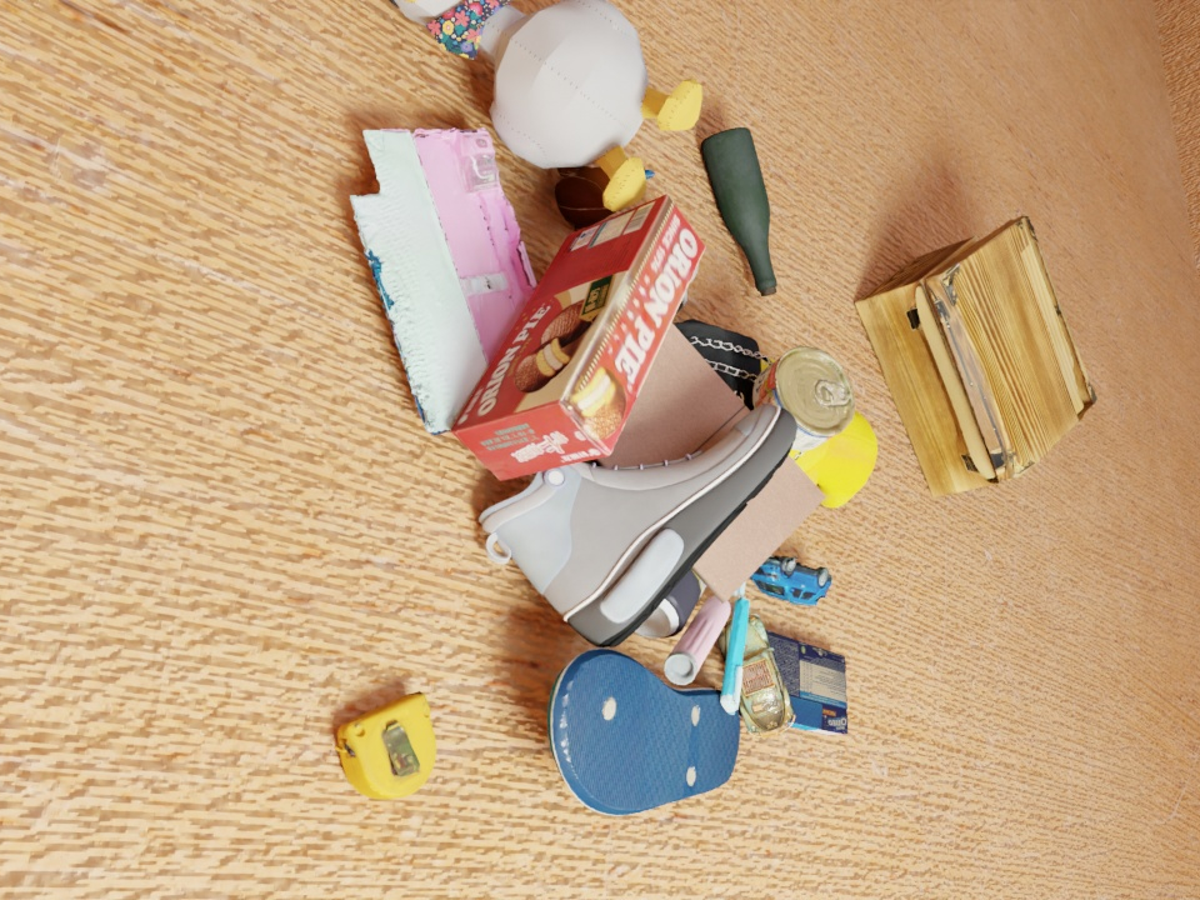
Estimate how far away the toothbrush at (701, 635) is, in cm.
98.9
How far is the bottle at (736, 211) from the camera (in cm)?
120.8
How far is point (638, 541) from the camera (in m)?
0.854
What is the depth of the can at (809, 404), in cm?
102.0
